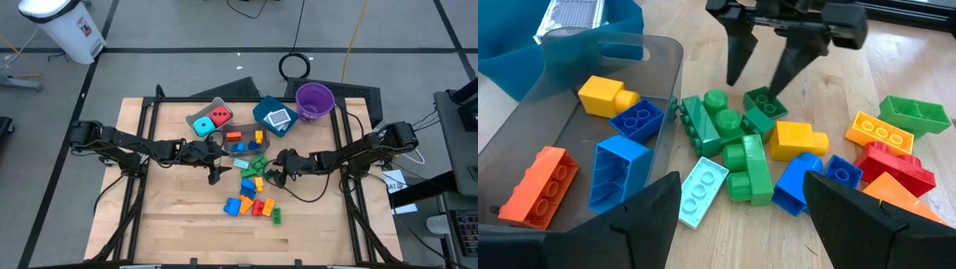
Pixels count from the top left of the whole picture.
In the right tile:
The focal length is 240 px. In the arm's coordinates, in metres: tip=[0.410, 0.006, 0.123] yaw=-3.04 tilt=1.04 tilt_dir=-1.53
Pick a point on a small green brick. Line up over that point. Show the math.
Small green brick: pixel (765, 100)
Where the gripper would land: (716, 252)
Offset right in the picture: about 0.053 m
Offset up in the picture: about 0.158 m
Picture right, in the arm's axes = (cos(yaw), sin(yaw)) = (cos(-3.04), sin(-3.04)) = (-0.995, -0.101)
Picture up, in the arm's axes = (-sin(yaw), cos(yaw)) = (0.101, -0.995)
Move = offset right * picture right + offset up * picture up = 0.053 * (-0.995, -0.101) + 0.158 * (0.101, -0.995) = (-0.037, -0.163) m
New position = tip + move = (0.410, 0.006) + (-0.037, -0.163) = (0.373, -0.157) m
Length of the move = sqrt((-0.037)^2 + (-0.163)^2) = 0.167 m
Lined up already (within 0.02 m)? 0.167 >= 0.02, so no
